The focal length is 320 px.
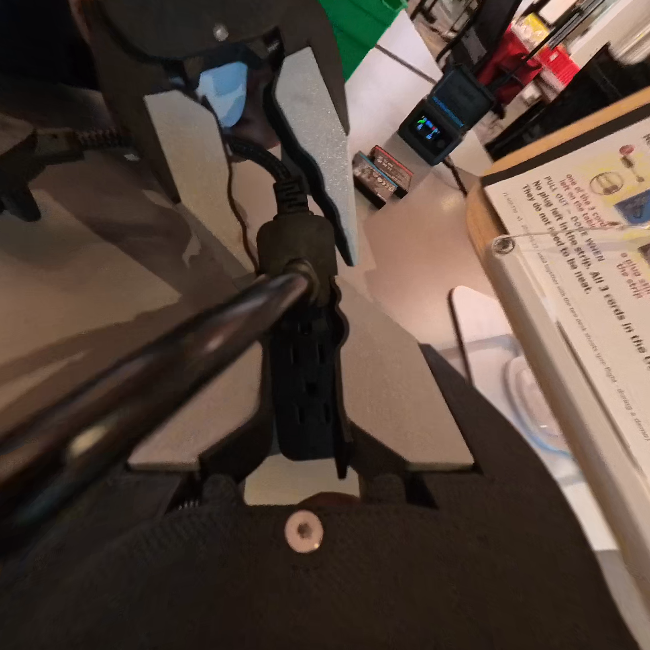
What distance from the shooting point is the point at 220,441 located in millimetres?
67

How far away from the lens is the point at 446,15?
4758 mm

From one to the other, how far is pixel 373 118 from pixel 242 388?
46.0 centimetres

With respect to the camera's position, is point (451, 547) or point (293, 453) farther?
point (293, 453)

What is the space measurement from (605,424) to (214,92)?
0.821 ft

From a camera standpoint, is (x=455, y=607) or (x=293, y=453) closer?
(x=455, y=607)

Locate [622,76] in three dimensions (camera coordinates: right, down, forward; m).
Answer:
(1.320, -1.119, 1.498)

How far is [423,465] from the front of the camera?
67mm

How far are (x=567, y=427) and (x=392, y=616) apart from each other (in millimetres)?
195

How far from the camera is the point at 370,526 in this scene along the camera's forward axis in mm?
53

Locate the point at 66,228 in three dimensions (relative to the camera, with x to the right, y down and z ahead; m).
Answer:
(-0.138, -0.051, 0.158)

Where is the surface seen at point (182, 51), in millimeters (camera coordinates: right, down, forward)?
(-55, -105, 114)

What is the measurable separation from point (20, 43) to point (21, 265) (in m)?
0.133

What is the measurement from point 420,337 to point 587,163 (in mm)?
161

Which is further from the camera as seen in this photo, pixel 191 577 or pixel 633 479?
pixel 633 479

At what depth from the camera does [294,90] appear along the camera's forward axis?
0.450ft

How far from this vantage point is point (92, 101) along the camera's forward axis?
7.84 inches

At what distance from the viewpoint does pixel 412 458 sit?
67 millimetres

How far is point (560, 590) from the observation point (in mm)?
52

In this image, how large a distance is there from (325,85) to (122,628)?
180 millimetres

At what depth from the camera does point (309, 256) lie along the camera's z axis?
0.144m
